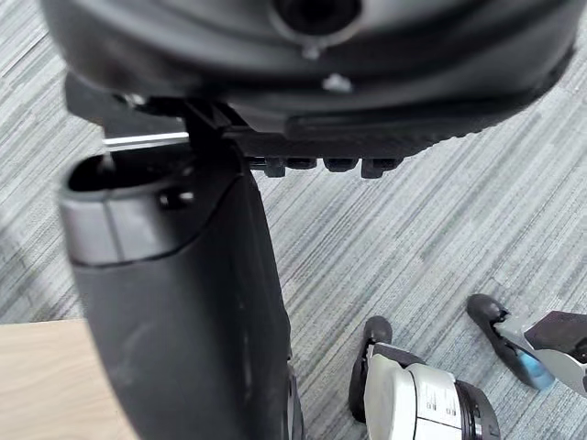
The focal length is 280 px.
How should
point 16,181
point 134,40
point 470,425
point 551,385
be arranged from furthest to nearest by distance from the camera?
point 16,181, point 551,385, point 470,425, point 134,40

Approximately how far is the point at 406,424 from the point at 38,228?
104.5 cm

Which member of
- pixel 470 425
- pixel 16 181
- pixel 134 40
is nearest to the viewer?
pixel 134 40

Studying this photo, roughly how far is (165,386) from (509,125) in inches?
32.64

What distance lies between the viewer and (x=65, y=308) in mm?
732

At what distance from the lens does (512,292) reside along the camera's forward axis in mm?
577

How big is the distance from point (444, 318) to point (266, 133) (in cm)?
63.8

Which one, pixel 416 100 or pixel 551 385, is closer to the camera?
pixel 416 100

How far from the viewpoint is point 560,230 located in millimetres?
588

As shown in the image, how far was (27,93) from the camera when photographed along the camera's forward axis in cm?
96.9

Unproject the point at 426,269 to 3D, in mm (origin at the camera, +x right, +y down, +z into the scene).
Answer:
(277, 99, 607)

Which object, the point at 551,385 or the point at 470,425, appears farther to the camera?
the point at 551,385

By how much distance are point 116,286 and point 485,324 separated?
678 millimetres

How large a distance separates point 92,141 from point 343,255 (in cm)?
82.5

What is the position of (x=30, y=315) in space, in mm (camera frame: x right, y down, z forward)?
(-732, 253, 753)

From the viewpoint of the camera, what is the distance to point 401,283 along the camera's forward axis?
23.84 inches

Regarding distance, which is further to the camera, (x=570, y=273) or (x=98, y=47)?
(x=570, y=273)

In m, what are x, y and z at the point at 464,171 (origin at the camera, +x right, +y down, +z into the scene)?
(0.380, -0.118, 0.640)

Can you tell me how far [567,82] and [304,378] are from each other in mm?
914

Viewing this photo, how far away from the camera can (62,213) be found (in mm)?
42

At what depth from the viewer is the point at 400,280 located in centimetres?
60.8

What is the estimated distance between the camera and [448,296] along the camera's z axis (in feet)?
1.938

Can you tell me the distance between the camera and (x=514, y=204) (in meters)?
0.612
